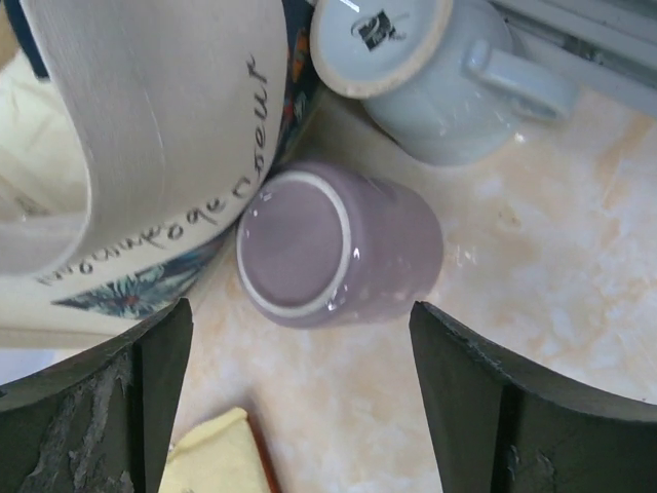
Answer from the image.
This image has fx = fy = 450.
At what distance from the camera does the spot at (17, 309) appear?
0.236 m.

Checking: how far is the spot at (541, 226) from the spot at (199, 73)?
0.184 m.

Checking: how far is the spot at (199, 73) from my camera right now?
0.133 m.

